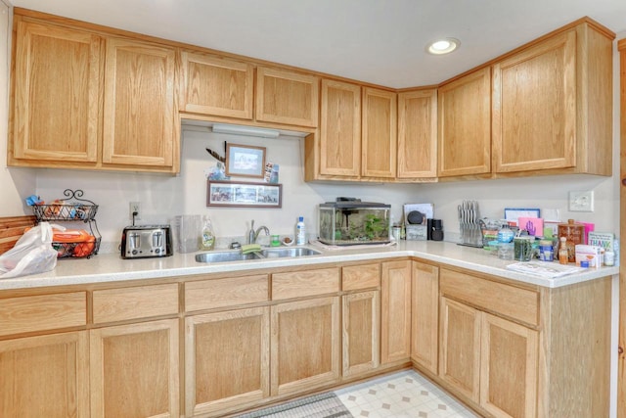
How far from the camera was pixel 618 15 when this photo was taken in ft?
4.82

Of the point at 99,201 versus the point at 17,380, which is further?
the point at 99,201

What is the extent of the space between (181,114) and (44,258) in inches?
40.3

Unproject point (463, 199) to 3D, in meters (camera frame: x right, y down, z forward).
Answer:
(1.27, -0.08, 2.50)

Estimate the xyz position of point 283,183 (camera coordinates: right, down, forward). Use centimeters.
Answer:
(-24, -21, 242)

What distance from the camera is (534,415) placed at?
55.3 inches

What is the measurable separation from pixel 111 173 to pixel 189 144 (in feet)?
1.73

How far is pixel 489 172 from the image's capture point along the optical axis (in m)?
1.99

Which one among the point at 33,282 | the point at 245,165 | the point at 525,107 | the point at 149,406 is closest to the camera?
the point at 33,282

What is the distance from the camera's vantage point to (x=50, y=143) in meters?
1.57

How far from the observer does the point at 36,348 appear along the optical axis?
1.31m

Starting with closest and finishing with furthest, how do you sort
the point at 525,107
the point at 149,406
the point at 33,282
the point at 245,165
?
the point at 33,282 < the point at 149,406 < the point at 525,107 < the point at 245,165

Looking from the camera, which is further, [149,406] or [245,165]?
[245,165]

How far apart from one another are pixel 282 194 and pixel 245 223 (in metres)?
0.37

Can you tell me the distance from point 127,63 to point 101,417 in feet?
6.07

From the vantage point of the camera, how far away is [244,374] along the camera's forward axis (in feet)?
5.51

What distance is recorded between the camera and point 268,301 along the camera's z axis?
1705mm

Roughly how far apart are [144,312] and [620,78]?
2.78m

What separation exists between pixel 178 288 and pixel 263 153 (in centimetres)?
120

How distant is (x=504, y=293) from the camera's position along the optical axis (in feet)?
5.04

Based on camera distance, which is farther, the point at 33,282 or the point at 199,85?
the point at 199,85

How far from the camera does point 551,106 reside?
1641 mm

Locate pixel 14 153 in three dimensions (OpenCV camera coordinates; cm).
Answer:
(-151, -28, 150)
